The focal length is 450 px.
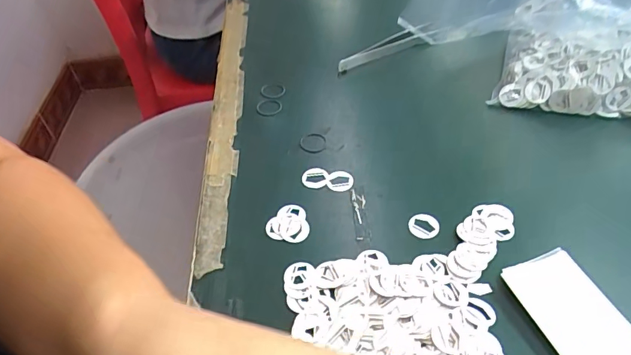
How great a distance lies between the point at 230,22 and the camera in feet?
1.592

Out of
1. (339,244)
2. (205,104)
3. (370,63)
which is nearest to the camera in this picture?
(339,244)

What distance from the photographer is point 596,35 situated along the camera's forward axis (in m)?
0.361

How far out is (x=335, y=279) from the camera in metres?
0.255

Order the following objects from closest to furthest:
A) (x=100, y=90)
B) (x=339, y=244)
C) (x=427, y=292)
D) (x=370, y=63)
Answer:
(x=427, y=292)
(x=339, y=244)
(x=370, y=63)
(x=100, y=90)

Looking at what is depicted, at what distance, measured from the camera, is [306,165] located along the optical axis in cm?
32.3

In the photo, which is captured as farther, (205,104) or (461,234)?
(205,104)

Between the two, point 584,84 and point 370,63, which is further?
point 370,63

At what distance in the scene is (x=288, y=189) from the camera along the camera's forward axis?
0.311 m

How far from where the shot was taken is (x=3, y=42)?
58.77 inches

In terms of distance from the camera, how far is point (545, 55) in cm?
36.2

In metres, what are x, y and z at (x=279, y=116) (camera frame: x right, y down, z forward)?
(-0.029, -0.049, 0.365)

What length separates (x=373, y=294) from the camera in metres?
0.243

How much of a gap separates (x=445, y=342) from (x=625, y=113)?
0.240 m

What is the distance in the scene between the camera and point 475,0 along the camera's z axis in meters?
0.379

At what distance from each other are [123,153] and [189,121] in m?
0.192

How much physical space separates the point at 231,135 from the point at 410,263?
16.7 centimetres

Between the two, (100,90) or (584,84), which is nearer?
(584,84)

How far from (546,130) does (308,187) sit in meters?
0.260

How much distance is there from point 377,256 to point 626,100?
23.1 cm

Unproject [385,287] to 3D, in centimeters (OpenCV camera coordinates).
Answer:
(3.7, 5.9, 24.2)

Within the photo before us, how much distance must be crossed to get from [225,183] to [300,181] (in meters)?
0.051

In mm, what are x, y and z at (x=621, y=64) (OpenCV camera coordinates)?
(230, -85, 342)
